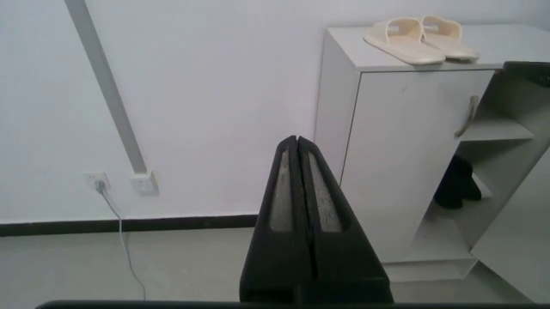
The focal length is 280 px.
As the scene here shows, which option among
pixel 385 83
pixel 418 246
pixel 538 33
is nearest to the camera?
pixel 385 83

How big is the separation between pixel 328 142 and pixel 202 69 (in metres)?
0.422

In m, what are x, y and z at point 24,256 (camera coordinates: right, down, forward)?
(-0.986, 0.397, 1.098)

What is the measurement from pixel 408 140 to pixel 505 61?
0.239 meters

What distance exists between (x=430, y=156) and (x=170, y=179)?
0.854m

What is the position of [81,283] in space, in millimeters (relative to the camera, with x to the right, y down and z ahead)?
(-716, 477, 1033)

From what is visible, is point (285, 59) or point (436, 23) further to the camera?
point (285, 59)

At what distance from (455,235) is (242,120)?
0.905 metres

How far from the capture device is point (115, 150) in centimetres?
94.7

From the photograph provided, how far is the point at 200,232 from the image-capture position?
118.4cm

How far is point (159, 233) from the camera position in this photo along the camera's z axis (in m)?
1.177

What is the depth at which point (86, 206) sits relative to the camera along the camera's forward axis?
1086 mm

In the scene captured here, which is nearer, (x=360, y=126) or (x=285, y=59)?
(x=360, y=126)

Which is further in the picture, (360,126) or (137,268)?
(137,268)

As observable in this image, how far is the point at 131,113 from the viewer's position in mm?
879

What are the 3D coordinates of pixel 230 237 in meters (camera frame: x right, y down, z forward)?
(-0.175, 0.339, 1.172)

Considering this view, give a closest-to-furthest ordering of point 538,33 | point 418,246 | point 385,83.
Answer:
point 385,83 < point 538,33 < point 418,246

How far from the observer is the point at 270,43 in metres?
0.792

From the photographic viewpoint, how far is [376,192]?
0.745m

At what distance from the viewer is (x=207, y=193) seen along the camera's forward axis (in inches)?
43.10

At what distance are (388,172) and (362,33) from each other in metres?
0.367

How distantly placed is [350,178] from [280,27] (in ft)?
1.484

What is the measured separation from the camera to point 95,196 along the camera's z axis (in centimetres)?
106.4
